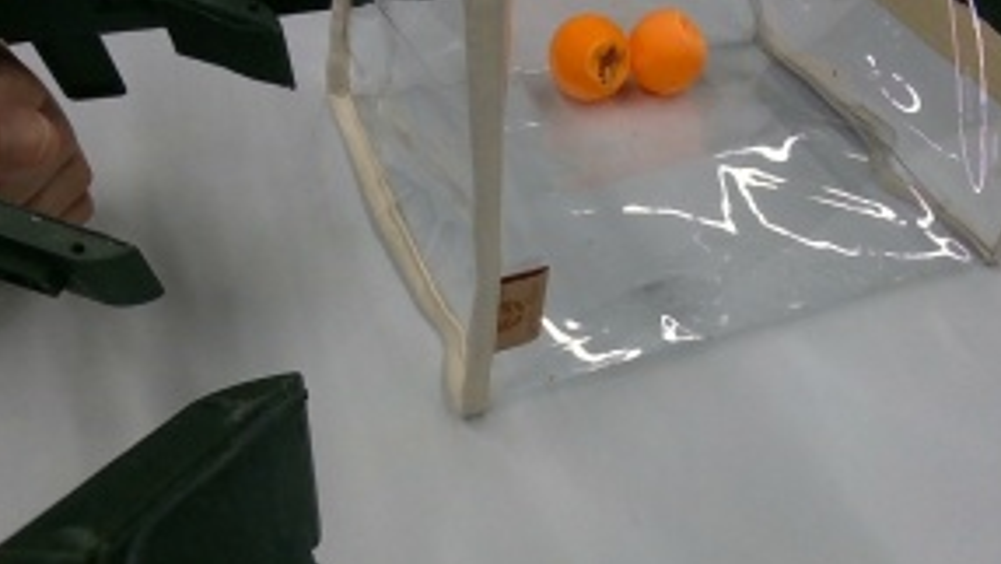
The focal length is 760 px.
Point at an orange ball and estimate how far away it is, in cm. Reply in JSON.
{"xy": [589, 43], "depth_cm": 36.3}
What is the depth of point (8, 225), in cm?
17.6
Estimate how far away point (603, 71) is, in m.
0.377
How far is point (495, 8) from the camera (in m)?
0.160
